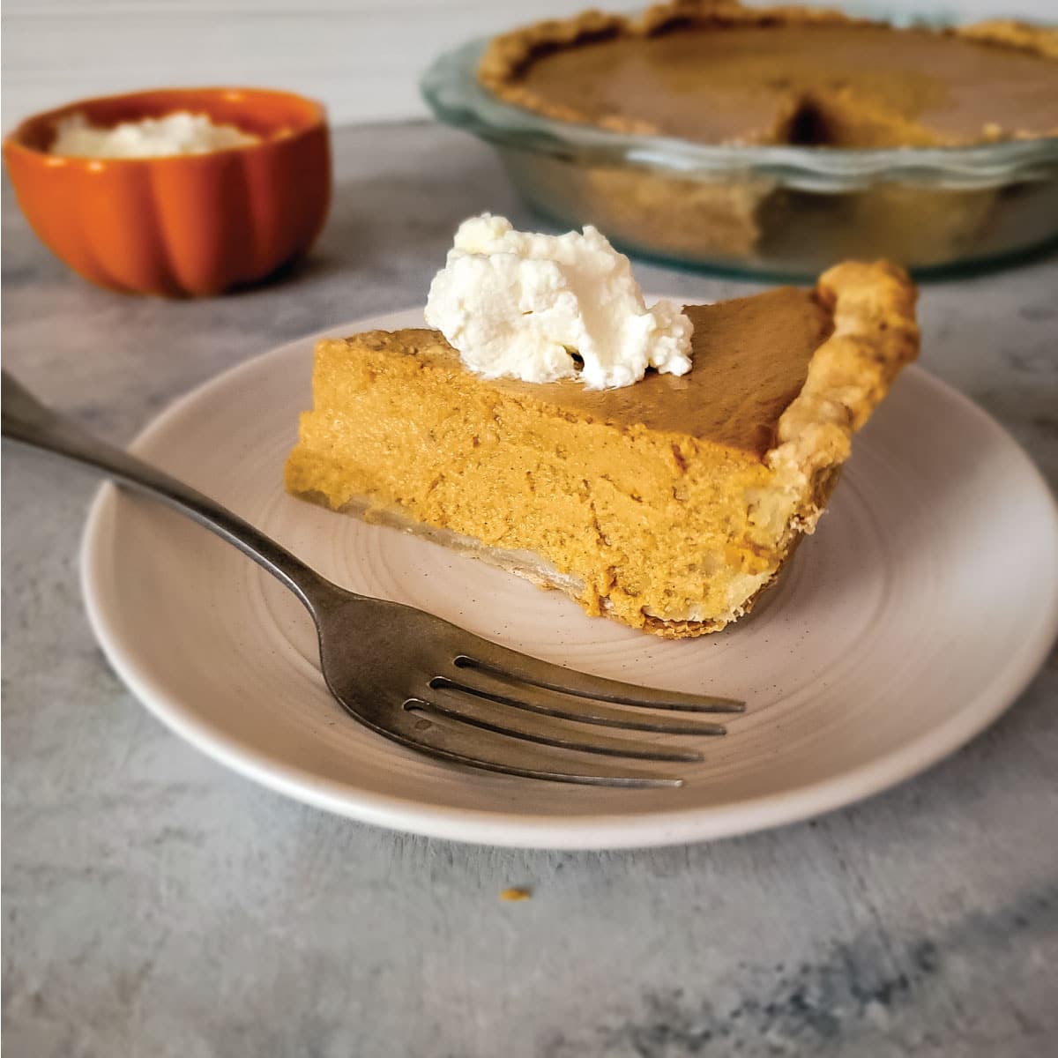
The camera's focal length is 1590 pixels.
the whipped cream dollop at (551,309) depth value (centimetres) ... 29.8
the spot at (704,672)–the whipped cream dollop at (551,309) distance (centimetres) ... 7.3
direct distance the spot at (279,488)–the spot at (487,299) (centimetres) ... 6.5
